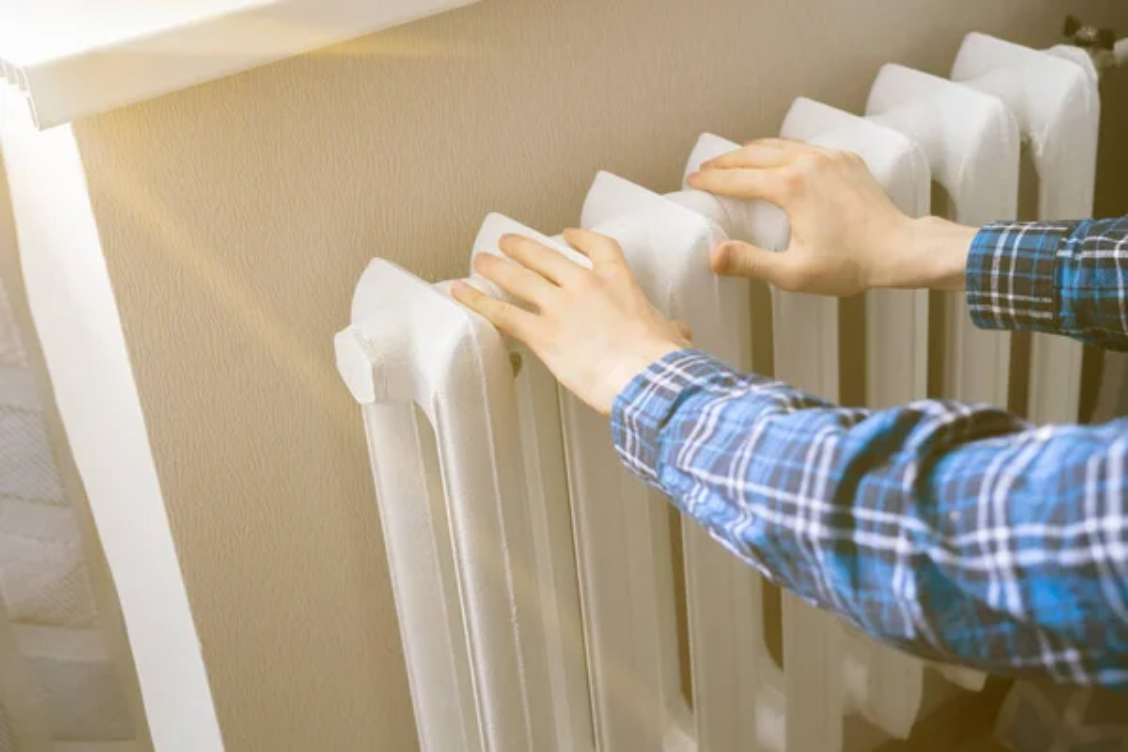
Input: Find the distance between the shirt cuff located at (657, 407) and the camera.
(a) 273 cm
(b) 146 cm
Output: b
